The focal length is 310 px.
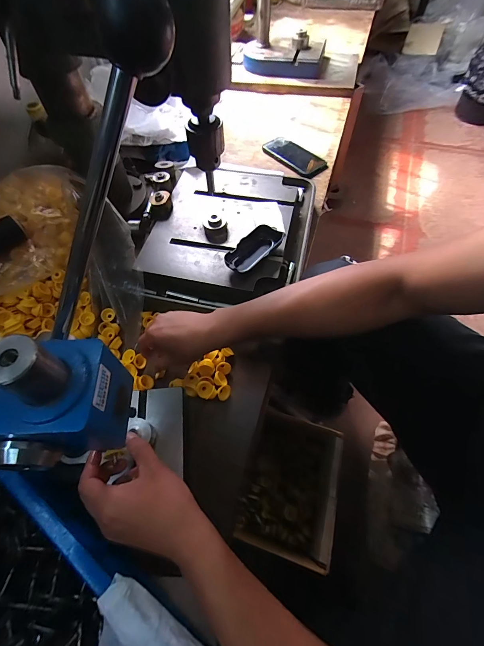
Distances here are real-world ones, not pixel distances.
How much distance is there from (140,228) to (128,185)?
9.0cm

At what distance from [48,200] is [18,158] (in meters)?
0.185

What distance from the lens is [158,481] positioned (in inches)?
11.87

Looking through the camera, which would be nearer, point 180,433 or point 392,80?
point 180,433

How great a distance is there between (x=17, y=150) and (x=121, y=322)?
1.442 feet

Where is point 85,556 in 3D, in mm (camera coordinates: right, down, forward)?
(-145, 212, 282)

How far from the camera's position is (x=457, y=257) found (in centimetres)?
31.1

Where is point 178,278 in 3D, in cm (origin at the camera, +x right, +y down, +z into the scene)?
(-11.2, -7.9, 51.0)

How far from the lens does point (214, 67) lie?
0.317 metres

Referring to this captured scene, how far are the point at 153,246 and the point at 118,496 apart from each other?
15.87 inches

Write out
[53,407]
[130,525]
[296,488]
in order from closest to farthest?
1. [53,407]
2. [130,525]
3. [296,488]

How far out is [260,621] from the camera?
25.8 cm

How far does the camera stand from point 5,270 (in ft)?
1.489

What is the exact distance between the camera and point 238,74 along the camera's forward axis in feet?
3.207

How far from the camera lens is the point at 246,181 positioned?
63.2cm

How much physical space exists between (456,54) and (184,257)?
1.998 metres

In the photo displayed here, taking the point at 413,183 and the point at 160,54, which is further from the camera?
the point at 413,183

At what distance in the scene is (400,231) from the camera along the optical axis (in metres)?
1.199

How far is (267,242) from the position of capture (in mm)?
531

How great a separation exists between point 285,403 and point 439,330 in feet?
1.619

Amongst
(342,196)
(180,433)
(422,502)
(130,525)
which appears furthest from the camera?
(342,196)

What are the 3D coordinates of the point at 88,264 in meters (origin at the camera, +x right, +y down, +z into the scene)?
(-0.276, -0.106, 0.520)

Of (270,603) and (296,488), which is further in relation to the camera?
(296,488)
